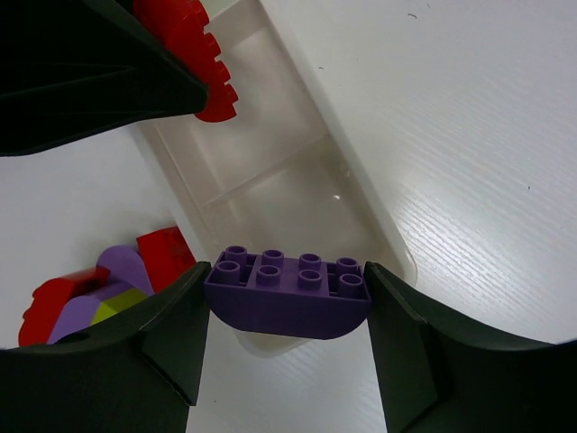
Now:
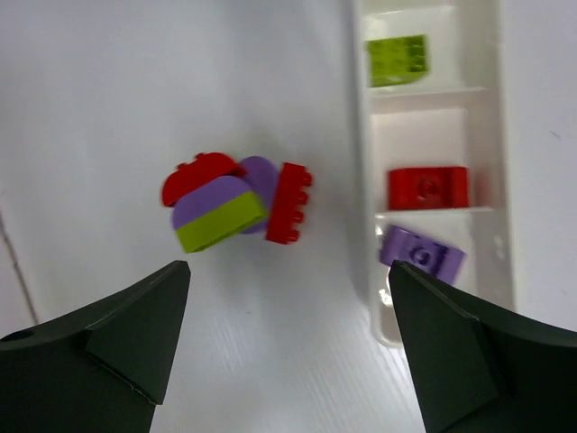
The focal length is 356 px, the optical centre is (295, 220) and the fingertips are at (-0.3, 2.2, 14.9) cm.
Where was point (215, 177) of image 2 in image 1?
[62, 307]
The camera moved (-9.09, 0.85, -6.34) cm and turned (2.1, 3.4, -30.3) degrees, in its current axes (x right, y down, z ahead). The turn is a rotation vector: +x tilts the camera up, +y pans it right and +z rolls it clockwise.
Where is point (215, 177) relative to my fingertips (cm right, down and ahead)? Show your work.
Same point in image 1: (62, 307)
Lens distortion: small
With the camera's turn undone = (62, 307) rotated by (-2.1, -3.4, 30.3) degrees = (14, 183)
Disparity in x = 14 - 215 = -201 px
Pixels from centre = 14 - 295 = -281 px
Depth = (focal length * move right - pixels from centre * move ahead) / disparity = (356 * (-9.09) - (-281) * (-6.34)) / (-201) = (-3236.04 - 1781.54) / (-201) = -5017.58 / (-201) = 25.0 cm
Right of the camera = (x - centre x) * depth / focal length = (215 - 295) * 25.0 / 356 = -5.6 cm
Down from the camera = (y - centre y) * depth / focal length = (177 - 220) * 25.0 / 356 = -3.0 cm
Offset = (right, down, depth) - fingertips = (-5.6, -3.0, 25.0) - (-0.3, 2.2, 14.9) = (-5.3, -5.2, 10.1) cm
Between the fingers? no
